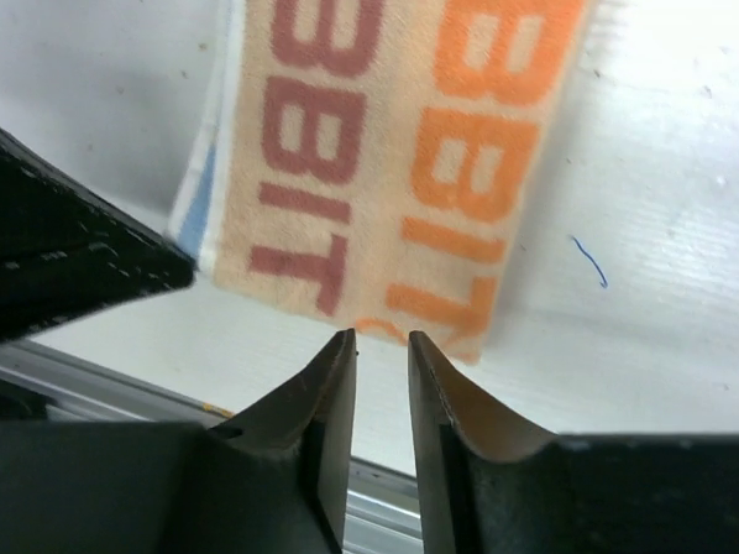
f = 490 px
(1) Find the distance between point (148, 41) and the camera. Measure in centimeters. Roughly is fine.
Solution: about 21 cm
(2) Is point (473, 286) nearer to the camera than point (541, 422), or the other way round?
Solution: point (473, 286)
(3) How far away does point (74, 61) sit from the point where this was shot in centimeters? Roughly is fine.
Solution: about 23 cm
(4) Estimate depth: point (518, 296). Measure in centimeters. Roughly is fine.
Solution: about 20 cm
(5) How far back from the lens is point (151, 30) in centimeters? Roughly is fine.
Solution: about 21 cm
